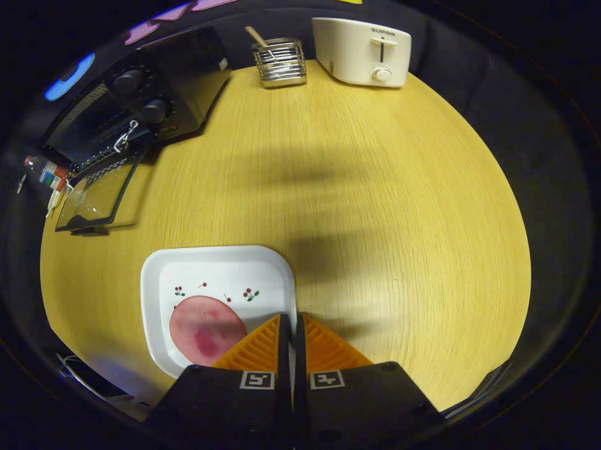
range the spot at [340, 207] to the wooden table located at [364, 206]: 2.2cm
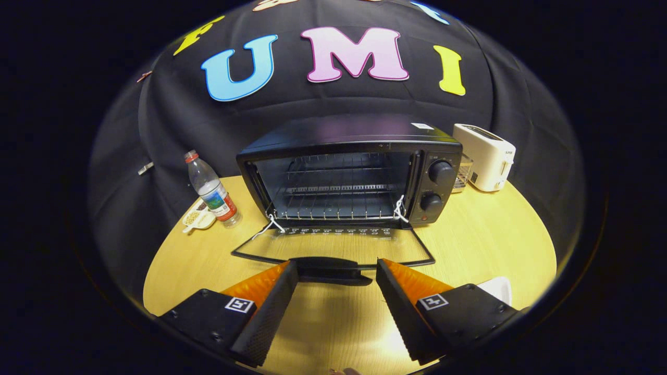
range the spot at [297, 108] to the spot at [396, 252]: 55.8cm
